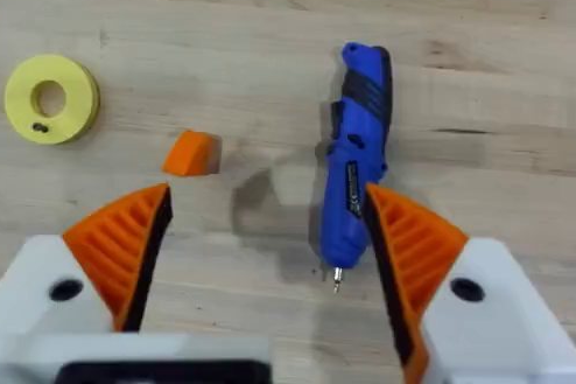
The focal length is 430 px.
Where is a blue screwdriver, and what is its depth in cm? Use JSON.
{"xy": [362, 109], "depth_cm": 37.4}
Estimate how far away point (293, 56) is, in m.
0.414
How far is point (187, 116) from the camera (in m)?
0.421
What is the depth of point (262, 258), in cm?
41.6
